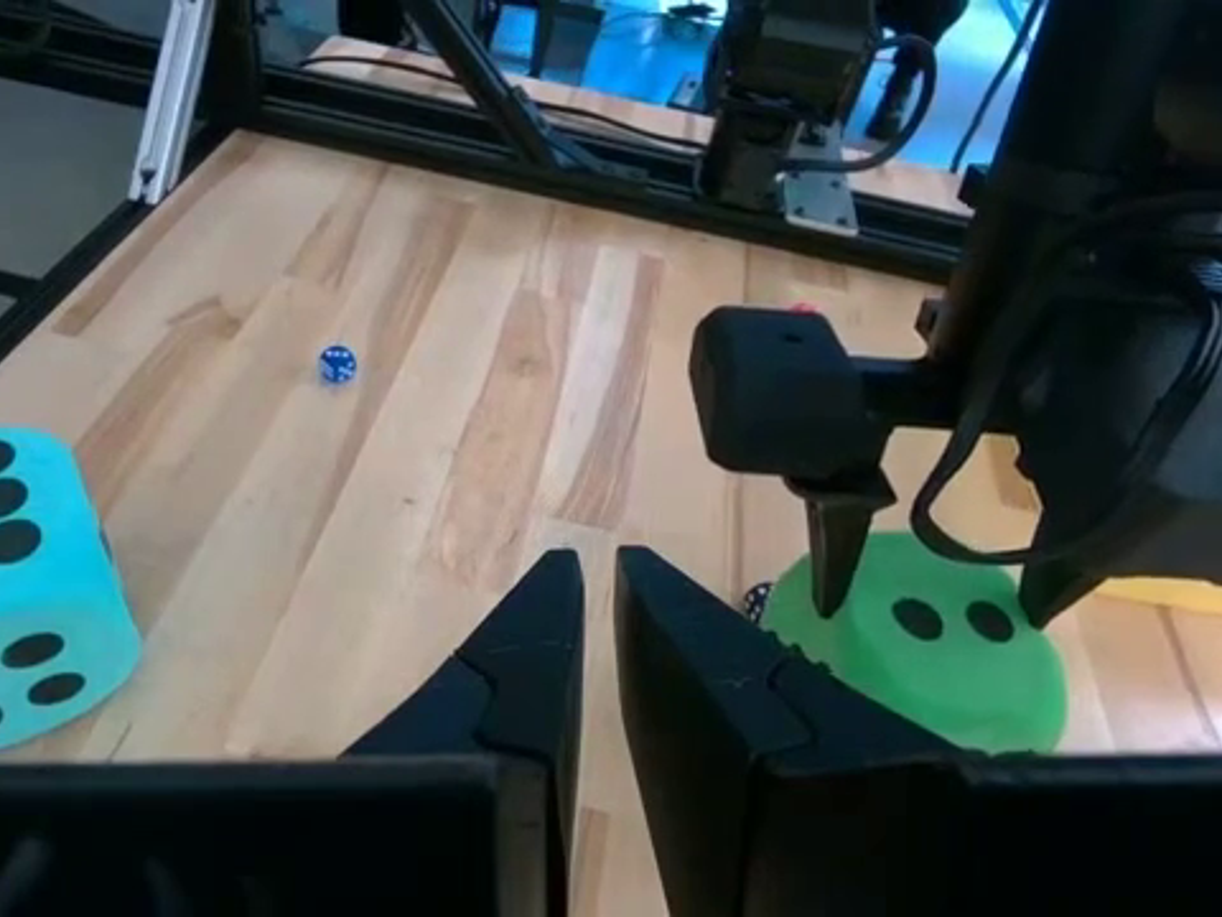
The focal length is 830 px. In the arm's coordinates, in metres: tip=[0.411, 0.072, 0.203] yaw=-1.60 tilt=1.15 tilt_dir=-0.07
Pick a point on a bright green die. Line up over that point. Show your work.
Bright green die: pixel (933, 645)
Where the gripper would land: below the image
Error right in the image ≈ 0.136 m
Error up in the image ≈ 0.087 m
Image right, in the arm's axes = (cos(yaw), sin(yaw)) = (cos(-1.60), sin(-1.60)) = (-0.029, -1.000)
Image up, in the arm's axes = (-sin(yaw), cos(yaw)) = (1.000, -0.029)
Move = error right · image right + error up · image up = 0.136 · (-0.029, -1.000) + 0.087 · (1.000, -0.029) = (0.083, -0.139) m
Target = tip + move = (0.411, 0.072) + (0.083, -0.139) = (0.494, -0.067) m
Distance to move = √(0.083² + (-0.139)²) = 0.162 m
Lined up before the move (within 0.02 m)? 0.162 ≥ 0.02, so no
